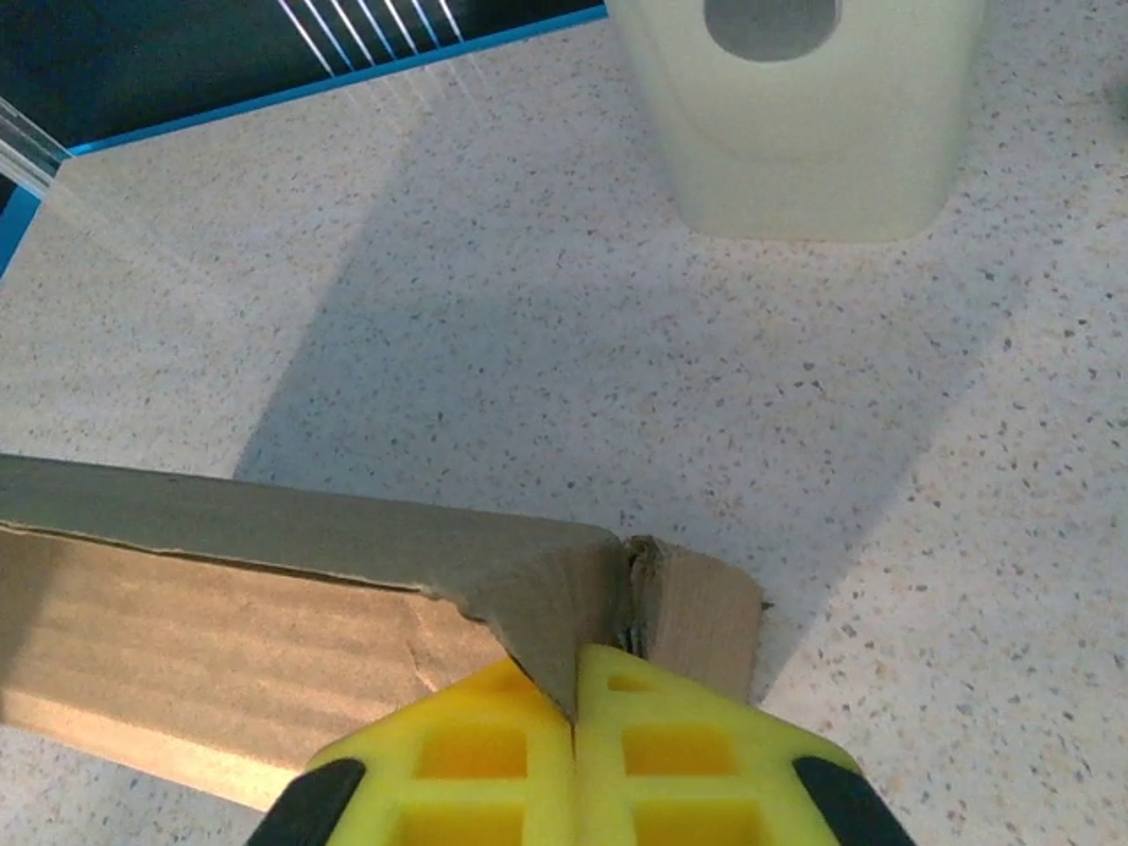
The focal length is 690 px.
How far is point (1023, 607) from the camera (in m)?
0.223
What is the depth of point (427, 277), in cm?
37.8
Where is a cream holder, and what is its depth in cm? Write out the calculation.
Pixel: (811, 106)
Endpoints: (651, 120), (966, 120)
Span in pixels = 966 - 651 = 315 px
True span ≈ 11.3 cm
Distance = focal length * true span / span in pixels = 690 * 11.3 / 315 = 24.8 cm
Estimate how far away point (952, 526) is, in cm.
24.0
